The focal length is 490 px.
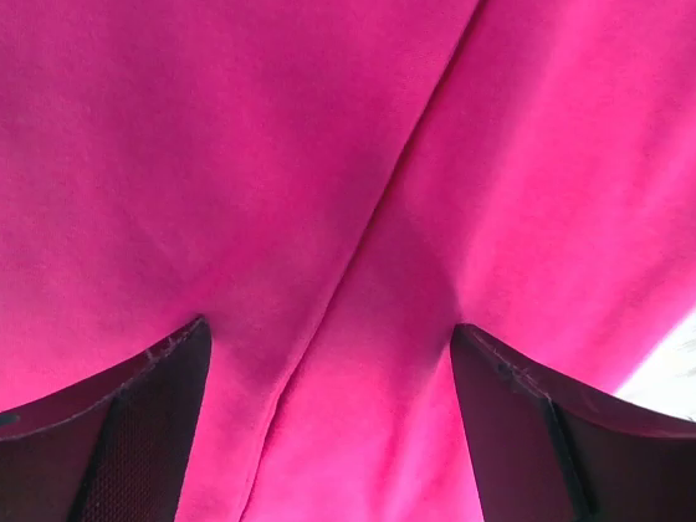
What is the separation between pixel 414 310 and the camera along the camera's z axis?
14.7cm

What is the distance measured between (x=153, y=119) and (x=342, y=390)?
9.9 cm

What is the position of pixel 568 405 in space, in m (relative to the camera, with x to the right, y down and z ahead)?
(0.038, 0.025, 0.082)

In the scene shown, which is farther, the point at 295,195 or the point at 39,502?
the point at 295,195

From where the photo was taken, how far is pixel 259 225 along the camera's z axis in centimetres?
13.2

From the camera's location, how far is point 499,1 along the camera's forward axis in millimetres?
108

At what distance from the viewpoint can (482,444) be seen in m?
0.122

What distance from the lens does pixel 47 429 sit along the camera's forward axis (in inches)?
2.71

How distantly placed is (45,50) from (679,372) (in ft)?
0.716

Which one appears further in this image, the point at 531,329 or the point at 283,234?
the point at 531,329

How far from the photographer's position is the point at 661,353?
0.170 meters

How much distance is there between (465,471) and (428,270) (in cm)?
9.2

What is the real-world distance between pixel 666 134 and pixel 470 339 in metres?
0.073

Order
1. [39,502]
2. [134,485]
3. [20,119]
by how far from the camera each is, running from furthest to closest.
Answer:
[20,119], [134,485], [39,502]

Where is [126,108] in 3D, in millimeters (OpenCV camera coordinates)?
(-53, -36, 116)

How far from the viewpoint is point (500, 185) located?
12.8 centimetres

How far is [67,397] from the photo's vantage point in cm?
8.7

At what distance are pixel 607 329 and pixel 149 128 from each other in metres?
0.147

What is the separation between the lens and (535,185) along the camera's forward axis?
132 millimetres

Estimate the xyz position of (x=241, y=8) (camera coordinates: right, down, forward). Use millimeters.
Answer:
(-23, -55, 106)

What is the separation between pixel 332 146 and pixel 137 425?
7.7cm

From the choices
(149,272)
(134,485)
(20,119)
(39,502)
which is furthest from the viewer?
(149,272)

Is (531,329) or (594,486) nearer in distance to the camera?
(594,486)
